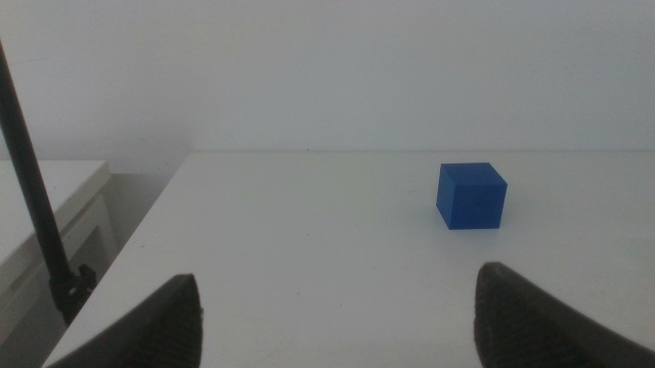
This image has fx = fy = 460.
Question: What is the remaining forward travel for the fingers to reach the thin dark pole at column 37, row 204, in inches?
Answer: Around 11.7 in.

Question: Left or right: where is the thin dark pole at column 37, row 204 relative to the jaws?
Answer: Left.

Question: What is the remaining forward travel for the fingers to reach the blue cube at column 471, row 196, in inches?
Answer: Around 12.3 in.

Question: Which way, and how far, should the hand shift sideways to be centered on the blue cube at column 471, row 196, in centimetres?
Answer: Right by 13.5 cm.

